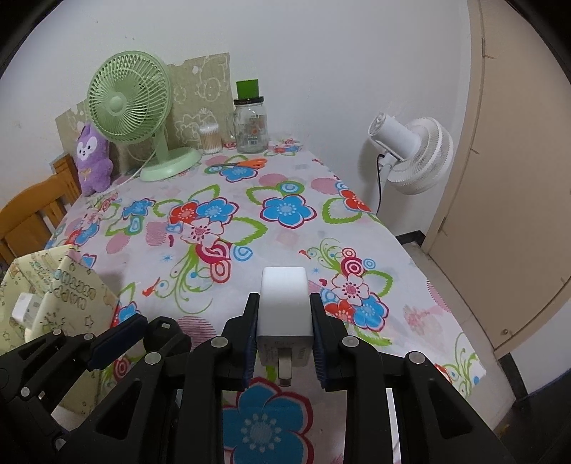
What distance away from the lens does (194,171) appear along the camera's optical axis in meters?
0.444

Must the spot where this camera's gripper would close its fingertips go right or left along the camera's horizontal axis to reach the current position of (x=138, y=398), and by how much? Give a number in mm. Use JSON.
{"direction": "left", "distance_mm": 46}

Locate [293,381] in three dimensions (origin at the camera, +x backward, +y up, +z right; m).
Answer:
(-0.154, -0.111, 0.008)

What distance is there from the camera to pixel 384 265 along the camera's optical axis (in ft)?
0.781

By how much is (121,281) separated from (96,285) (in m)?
0.061

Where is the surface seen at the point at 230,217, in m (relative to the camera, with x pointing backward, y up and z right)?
(-0.312, 0.039, -0.077)

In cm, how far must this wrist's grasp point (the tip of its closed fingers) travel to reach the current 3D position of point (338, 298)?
9.5

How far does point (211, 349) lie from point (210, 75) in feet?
2.112

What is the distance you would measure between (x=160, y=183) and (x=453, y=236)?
1321 mm

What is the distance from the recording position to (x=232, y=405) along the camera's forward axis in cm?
13.8

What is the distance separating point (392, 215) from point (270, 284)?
1091mm

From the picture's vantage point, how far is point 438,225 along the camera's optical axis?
103.9 cm

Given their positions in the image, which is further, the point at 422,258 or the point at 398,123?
the point at 422,258

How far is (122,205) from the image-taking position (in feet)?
1.197

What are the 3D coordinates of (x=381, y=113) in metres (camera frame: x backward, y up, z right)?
(-0.532, 0.398, 0.297)

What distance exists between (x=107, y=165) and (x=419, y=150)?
89.7 cm

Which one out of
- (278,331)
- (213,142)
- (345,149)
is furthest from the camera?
(345,149)

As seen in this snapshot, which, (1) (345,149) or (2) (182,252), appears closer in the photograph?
(2) (182,252)

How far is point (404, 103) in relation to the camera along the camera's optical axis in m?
0.610

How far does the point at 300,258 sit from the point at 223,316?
0.352ft

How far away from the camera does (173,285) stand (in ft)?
0.743

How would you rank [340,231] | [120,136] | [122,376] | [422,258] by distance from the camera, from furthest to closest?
[422,258] > [120,136] > [340,231] > [122,376]

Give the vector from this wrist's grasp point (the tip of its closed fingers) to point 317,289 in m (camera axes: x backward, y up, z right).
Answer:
(-0.086, -0.008, 0.032)

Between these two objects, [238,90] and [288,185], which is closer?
[288,185]

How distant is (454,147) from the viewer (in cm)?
76.8

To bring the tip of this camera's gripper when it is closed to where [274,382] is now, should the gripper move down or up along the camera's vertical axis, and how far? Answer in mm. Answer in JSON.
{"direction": "down", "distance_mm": 75}

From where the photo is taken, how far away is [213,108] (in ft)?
1.679
